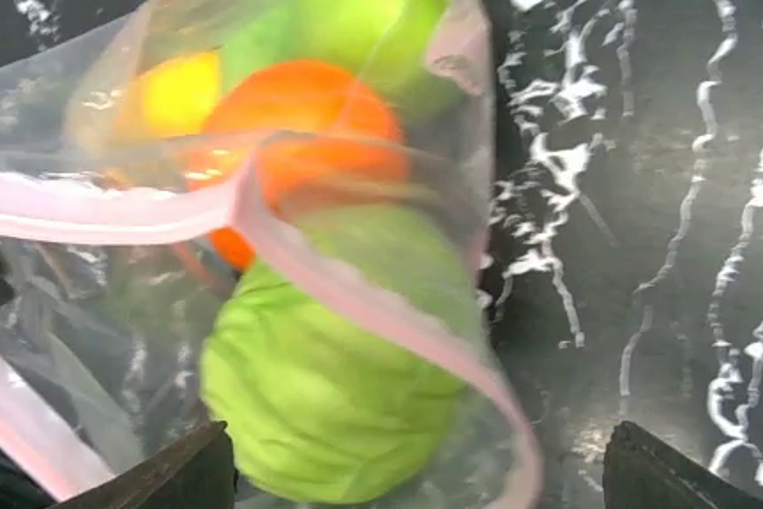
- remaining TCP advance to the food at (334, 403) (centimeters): 4.2
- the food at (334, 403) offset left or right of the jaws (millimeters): left by 23
